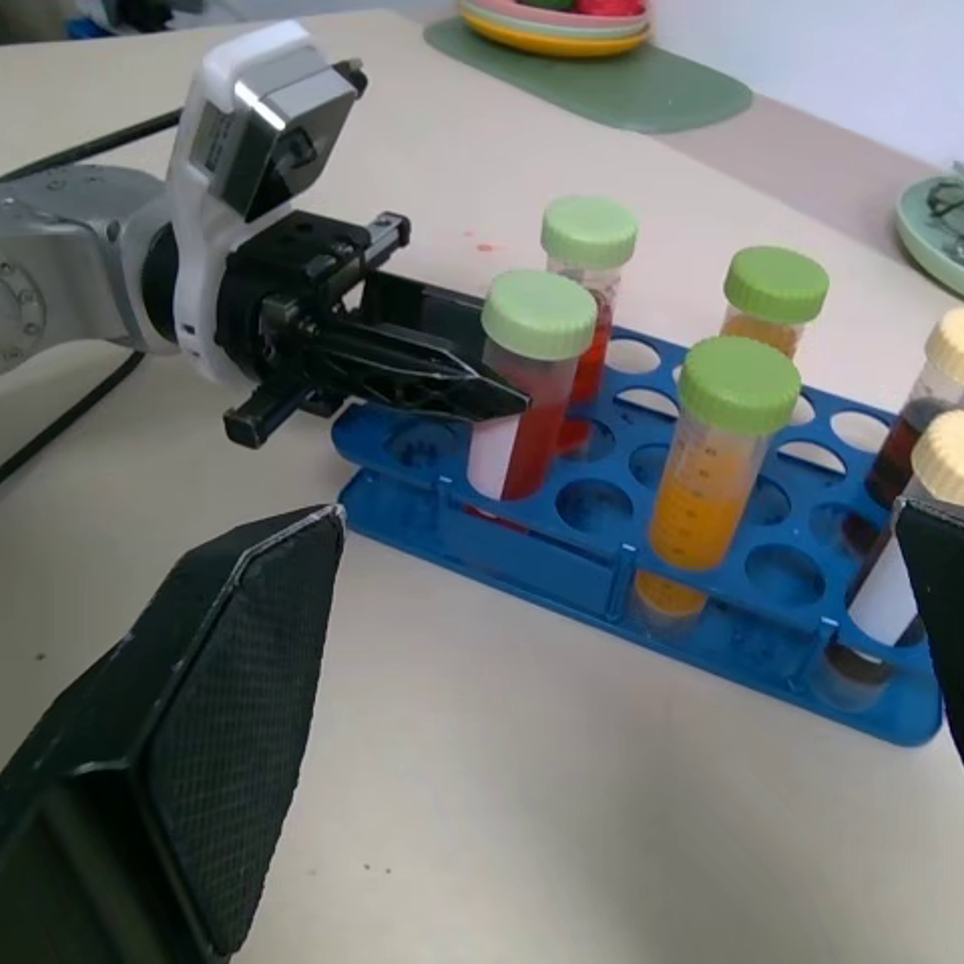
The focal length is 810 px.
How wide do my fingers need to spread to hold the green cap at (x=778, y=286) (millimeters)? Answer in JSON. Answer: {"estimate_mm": 33}
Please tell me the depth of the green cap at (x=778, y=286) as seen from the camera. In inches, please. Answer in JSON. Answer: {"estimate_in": 10.5}
